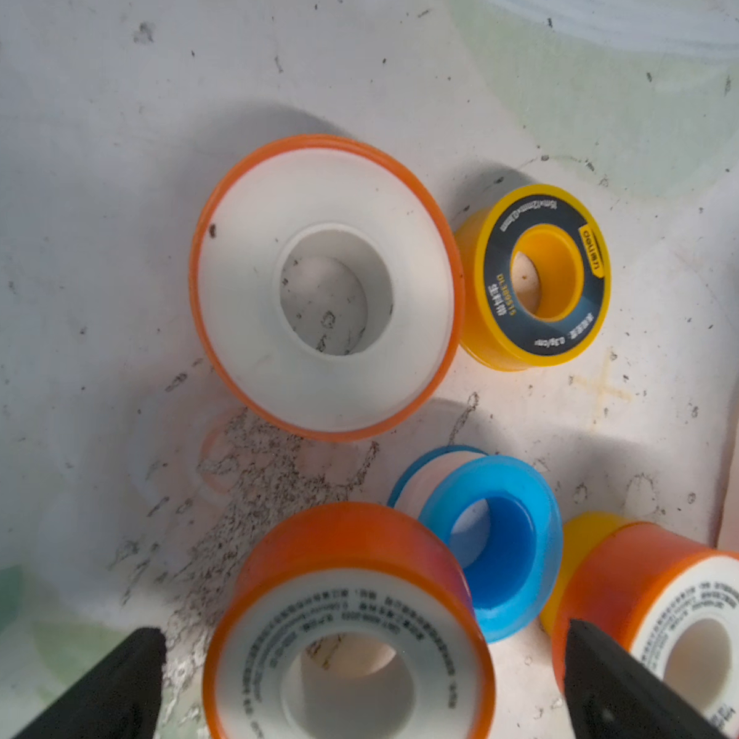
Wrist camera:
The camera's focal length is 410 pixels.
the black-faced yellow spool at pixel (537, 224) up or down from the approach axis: up
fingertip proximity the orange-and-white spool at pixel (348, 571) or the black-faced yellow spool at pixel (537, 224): the orange-and-white spool
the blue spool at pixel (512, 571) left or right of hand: right
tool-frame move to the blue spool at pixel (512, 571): 0.050 m right, 0.022 m down and 0.035 m forward
